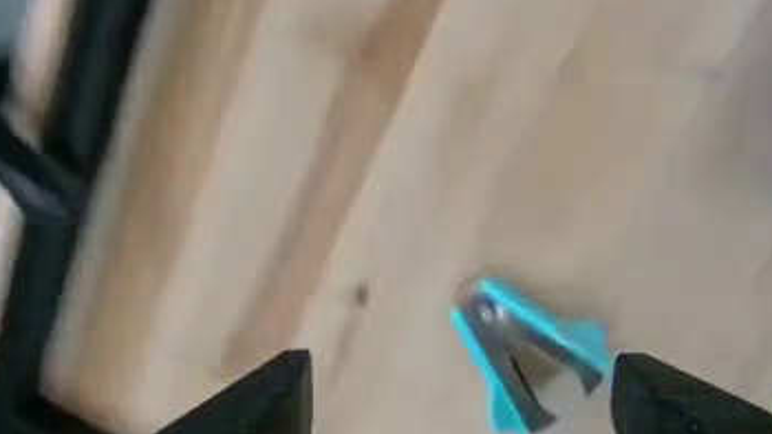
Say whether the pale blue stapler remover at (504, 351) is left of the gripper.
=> No.
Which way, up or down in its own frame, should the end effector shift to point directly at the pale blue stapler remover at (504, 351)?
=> down
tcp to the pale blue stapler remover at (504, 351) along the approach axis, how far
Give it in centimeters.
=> 14.3
